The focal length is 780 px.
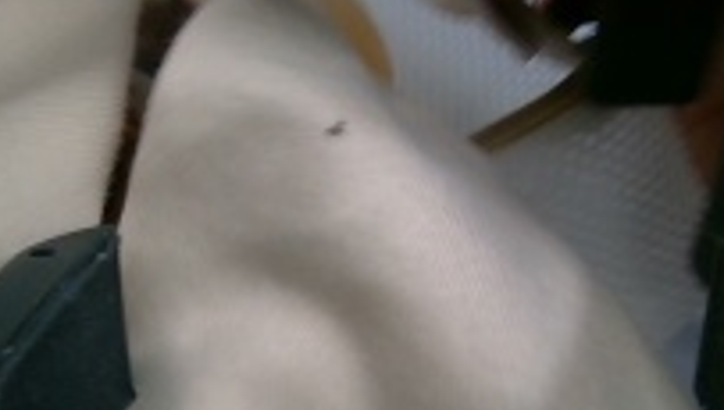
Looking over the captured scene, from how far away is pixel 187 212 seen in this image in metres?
0.124

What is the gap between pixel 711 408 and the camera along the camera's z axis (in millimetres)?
96

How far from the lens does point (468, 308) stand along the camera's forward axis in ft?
0.338

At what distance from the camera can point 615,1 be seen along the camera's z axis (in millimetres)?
120

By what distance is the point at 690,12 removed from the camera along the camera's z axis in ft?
0.398

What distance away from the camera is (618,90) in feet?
0.418

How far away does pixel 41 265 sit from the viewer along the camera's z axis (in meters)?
0.090

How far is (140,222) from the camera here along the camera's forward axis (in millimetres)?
126

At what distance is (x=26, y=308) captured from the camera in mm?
79
